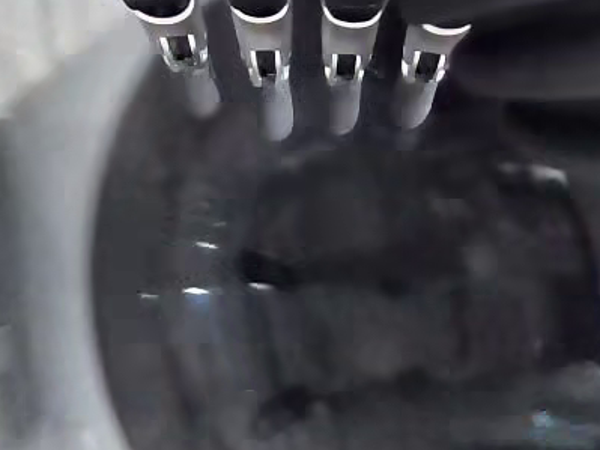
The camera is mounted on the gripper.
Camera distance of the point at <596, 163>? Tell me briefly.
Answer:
The point at <596, 163> appears at a camera distance of 7.9 cm.
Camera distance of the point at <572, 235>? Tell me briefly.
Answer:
The point at <572, 235> appears at a camera distance of 21.3 cm.
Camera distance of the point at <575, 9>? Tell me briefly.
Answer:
The point at <575, 9> appears at a camera distance of 5.5 cm.
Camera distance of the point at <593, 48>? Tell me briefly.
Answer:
The point at <593, 48> appears at a camera distance of 5.8 cm.
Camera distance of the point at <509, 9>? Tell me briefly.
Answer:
The point at <509, 9> appears at a camera distance of 6.1 cm.
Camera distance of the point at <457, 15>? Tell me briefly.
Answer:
The point at <457, 15> appears at a camera distance of 7.0 cm.
